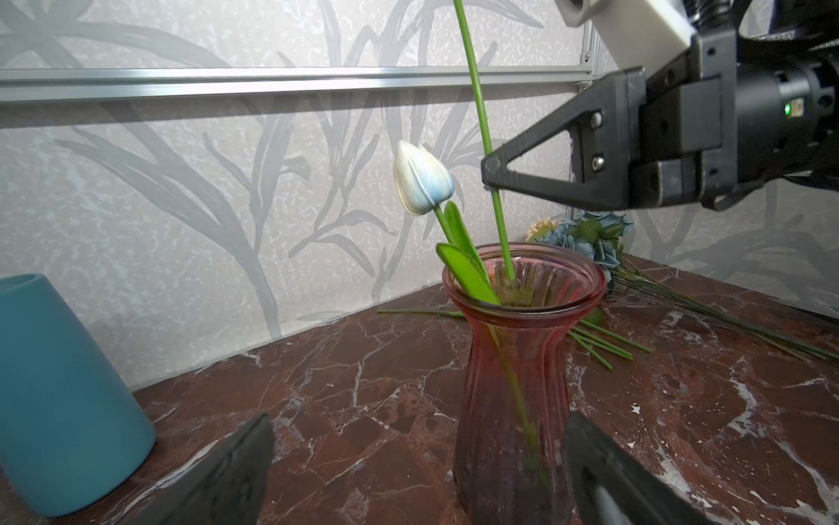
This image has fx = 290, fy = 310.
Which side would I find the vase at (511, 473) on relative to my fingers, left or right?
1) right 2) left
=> 1
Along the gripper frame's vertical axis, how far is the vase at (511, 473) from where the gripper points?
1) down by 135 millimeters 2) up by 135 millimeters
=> 1
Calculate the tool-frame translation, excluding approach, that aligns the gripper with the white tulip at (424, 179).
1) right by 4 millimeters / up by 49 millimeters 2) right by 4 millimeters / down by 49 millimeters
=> 1
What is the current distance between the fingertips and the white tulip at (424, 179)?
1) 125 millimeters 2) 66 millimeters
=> 1
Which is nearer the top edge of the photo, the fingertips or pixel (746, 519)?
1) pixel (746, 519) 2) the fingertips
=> 2
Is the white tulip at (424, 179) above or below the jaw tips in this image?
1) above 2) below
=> 1
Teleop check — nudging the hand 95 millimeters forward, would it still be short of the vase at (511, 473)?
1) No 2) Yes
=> 1
